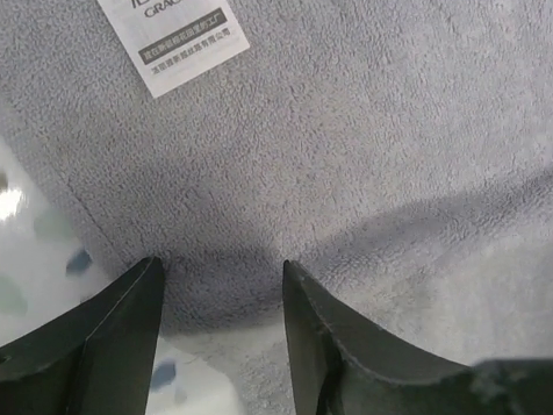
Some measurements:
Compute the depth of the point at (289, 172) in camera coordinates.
15.2 cm

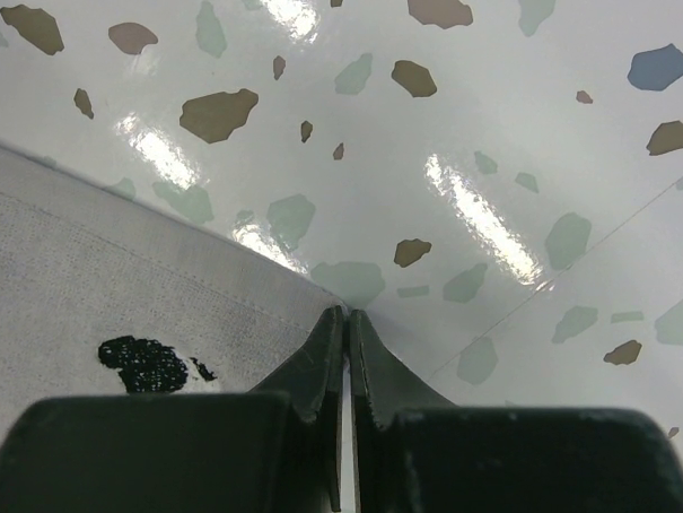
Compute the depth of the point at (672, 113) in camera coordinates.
12.7 cm

